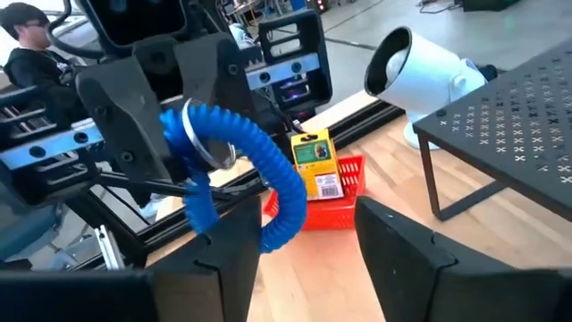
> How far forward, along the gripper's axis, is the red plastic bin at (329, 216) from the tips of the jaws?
Approx. 26.8 centimetres
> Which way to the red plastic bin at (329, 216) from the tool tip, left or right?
Right
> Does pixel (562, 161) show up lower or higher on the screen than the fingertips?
Higher
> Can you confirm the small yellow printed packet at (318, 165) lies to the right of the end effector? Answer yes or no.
Yes
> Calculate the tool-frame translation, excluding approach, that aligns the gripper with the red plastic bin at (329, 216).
5.3 centimetres right, then 16.7 centimetres down
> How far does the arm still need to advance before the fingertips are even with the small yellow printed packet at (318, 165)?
Approx. 35.5 centimetres
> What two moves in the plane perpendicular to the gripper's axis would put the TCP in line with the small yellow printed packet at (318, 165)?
4.5 centimetres right, then 12.3 centimetres down
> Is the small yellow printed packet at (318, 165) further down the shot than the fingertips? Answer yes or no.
No
